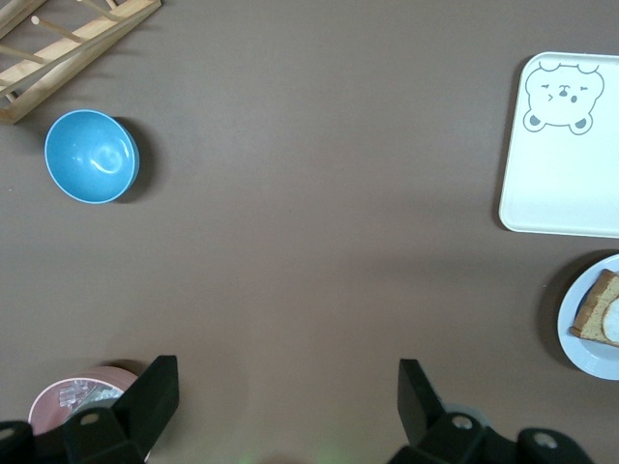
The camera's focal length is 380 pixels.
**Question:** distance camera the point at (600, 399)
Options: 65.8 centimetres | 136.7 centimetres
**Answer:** 65.8 centimetres

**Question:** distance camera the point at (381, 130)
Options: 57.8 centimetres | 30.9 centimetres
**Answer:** 57.8 centimetres

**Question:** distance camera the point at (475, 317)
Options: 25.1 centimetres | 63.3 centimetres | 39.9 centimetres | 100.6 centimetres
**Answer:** 63.3 centimetres

